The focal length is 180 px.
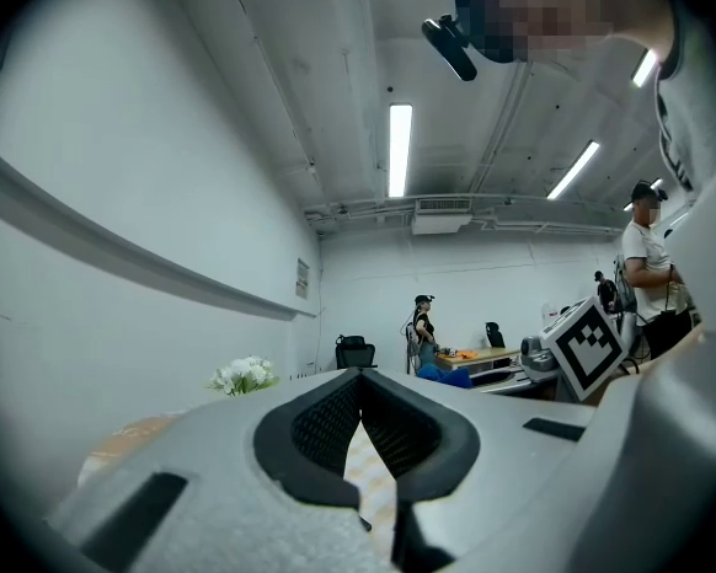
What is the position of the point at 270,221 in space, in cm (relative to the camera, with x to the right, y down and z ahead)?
(-103.4, -75.4, 197.4)

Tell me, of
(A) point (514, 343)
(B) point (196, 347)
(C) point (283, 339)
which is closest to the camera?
(B) point (196, 347)

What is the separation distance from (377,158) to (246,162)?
162.3cm

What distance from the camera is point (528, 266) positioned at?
2927 millimetres

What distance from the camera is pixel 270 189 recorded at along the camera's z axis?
194.2 centimetres

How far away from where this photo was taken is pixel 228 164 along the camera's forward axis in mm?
1228

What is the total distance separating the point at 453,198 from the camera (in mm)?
2743

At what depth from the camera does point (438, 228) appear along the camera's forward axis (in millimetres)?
3169

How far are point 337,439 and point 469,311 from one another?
3.608m

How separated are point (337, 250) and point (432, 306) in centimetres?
215.0

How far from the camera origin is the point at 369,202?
307.5 cm

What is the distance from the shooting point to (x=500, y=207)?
2.720 metres

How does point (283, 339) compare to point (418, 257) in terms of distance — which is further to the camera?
point (418, 257)

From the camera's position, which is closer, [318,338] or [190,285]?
[190,285]

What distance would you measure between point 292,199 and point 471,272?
3391 millimetres

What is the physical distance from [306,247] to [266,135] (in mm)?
1826

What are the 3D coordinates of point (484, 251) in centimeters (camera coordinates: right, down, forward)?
(248.4, -66.6, 320.5)

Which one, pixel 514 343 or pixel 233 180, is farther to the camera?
pixel 514 343

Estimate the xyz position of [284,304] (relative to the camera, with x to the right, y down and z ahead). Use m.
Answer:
(-0.920, 0.231, 2.237)

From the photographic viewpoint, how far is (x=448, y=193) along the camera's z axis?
267.1 cm

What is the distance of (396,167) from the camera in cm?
194.2

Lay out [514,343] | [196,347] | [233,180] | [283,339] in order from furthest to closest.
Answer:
[514,343] > [283,339] > [233,180] > [196,347]

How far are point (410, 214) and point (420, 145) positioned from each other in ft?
4.416
